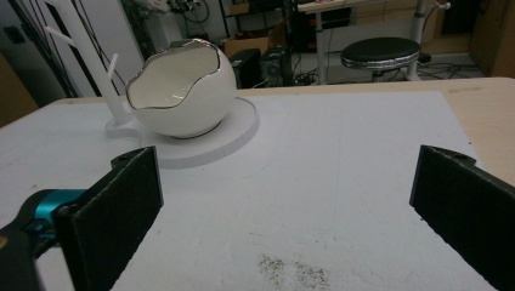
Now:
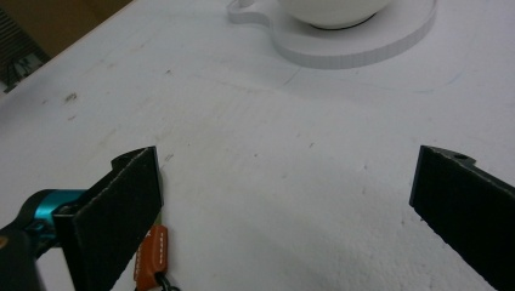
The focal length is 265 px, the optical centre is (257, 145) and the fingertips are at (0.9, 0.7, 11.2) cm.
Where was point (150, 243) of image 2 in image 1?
out of view
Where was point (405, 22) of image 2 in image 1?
[239, 127]
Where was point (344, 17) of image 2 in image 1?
[196, 128]
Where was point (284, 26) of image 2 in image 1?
[151, 138]
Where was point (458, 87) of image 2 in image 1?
[268, 171]
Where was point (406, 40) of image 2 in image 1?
[238, 141]
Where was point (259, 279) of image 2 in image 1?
out of view
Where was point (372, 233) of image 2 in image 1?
out of view
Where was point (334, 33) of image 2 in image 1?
[189, 140]
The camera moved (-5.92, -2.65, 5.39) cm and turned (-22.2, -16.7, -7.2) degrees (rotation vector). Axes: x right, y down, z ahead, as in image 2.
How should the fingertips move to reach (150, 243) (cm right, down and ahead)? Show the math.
In image 1: out of view, so can't triangulate
Depth ≈ 17.8 cm
Right of the camera = (x − centre x) × depth ÷ focal length = (150 − 257) × 17.8 ÷ 265 = -7.2 cm
Down from the camera = (y − centre y) × depth ÷ focal length = (243 − 145) × 17.8 ÷ 265 = 6.6 cm
From the fingertips = (right, down, depth) − fingertips = (-7.2, 6.6, 17.8) − (0.9, 0.7, 11.2) = (-8.1, 5.9, 6.6) cm
Between the fingers? no
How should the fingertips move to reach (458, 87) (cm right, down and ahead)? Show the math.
In image 1: (268, 171)
Lens distortion: small
Without the rotation = (268, 171) rotated by (22.2, 16.7, 7.2) degrees = (355, 71)
Shift in x = 355 − 458 = -103 px
Pixels from centre = 355 − 257 = 98 px
Depth = (focal length × move right − pixels from centre × move ahead) ÷ shift = (265 × (-5.92) − 98 × 5.39) ÷ (-103) = (-1568.8 − 528.22) ÷ (-103) = -2097.02 ÷ (-103) = 20.4 cm
Right of the camera ≈ 15.7 cm
Down from the camera ≈ -4.5 cm
From the fingertips = (right, down, depth) − fingertips = (15.7, -4.5, 20.4) − (0.9, 0.7, 11.2) = (14.8, -5.2, 9.2) cm
Between the fingers? no
